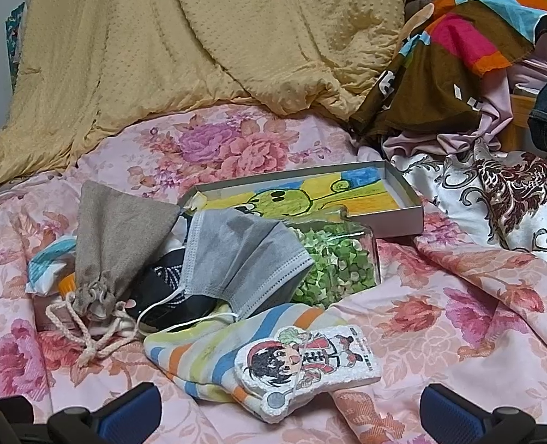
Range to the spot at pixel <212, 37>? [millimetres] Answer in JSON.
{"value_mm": 989}
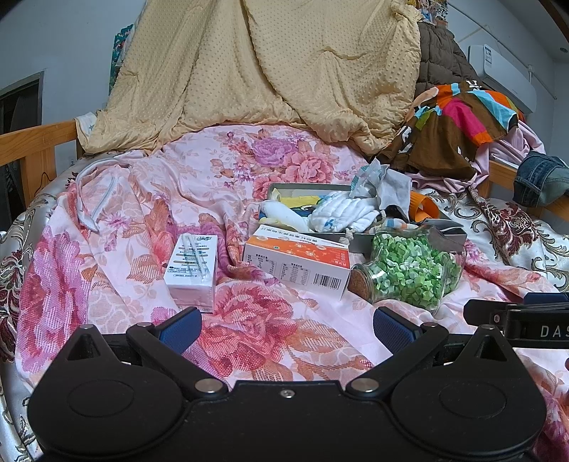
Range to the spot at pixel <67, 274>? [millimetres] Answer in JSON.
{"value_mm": 155}
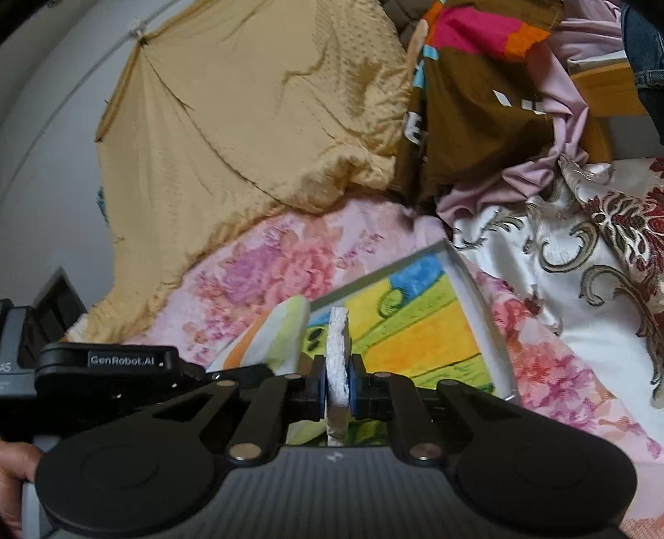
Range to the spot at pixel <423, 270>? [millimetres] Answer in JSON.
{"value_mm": 340}
